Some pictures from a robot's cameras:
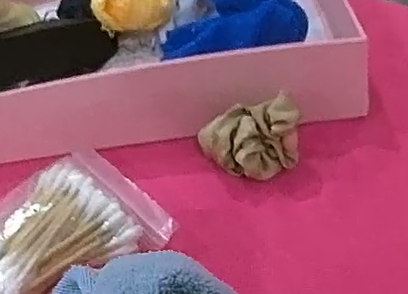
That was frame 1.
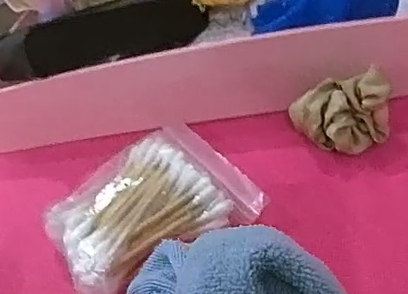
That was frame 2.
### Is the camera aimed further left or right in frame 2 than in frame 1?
left

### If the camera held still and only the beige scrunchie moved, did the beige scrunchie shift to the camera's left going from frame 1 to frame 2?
no

